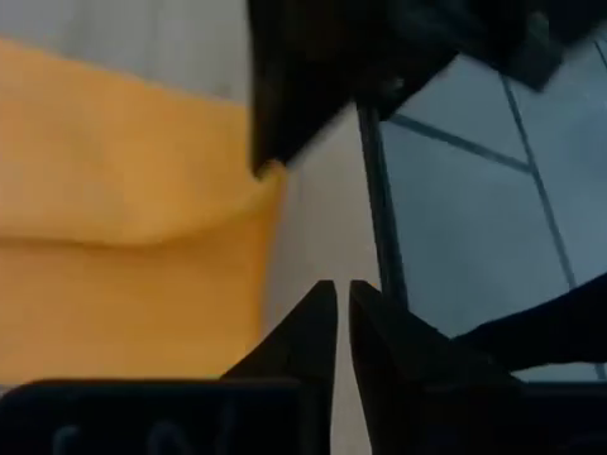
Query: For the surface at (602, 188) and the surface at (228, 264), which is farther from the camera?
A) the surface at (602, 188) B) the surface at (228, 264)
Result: A) the surface at (602, 188)
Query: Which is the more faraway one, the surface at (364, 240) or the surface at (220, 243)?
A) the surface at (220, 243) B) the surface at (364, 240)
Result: B) the surface at (364, 240)
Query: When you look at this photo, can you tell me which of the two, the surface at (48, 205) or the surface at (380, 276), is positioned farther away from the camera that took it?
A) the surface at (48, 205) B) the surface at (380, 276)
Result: B) the surface at (380, 276)
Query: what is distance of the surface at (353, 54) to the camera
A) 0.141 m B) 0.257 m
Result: A) 0.141 m
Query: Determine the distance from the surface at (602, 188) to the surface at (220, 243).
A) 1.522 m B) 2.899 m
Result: B) 2.899 m
